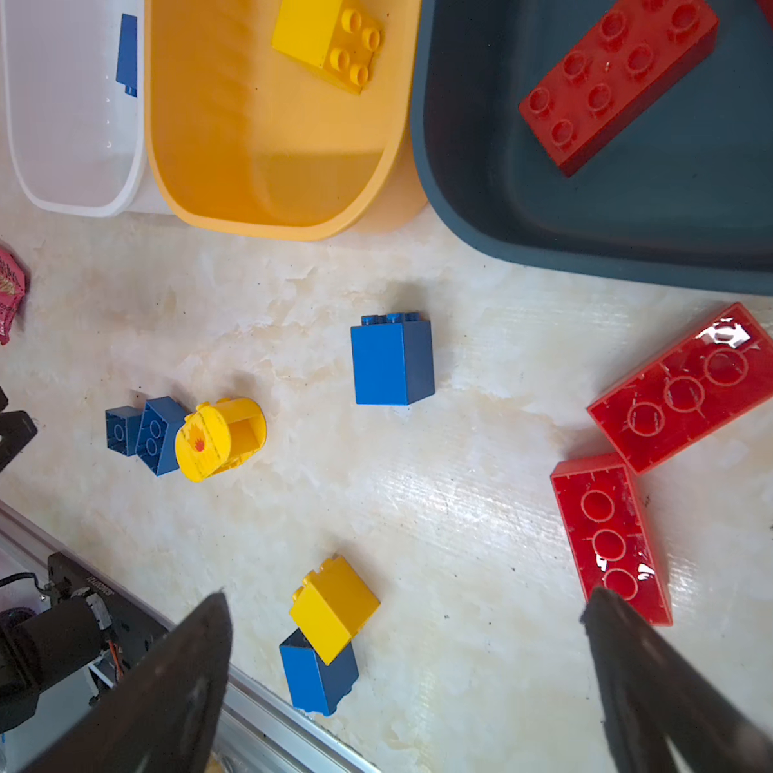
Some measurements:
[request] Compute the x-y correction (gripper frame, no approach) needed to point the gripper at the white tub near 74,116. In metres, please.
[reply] left 0.252, up 0.101
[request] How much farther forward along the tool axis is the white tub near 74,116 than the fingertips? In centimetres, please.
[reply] 31.8
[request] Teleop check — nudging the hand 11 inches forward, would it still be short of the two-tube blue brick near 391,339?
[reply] No
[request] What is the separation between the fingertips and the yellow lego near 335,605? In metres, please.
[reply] 0.187
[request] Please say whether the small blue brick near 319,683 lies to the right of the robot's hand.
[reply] No
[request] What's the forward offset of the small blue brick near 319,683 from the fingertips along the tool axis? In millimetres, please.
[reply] 94
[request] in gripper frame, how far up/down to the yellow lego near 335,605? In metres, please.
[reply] down 0.145
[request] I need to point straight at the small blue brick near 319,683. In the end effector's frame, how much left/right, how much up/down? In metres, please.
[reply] left 0.053, down 0.191
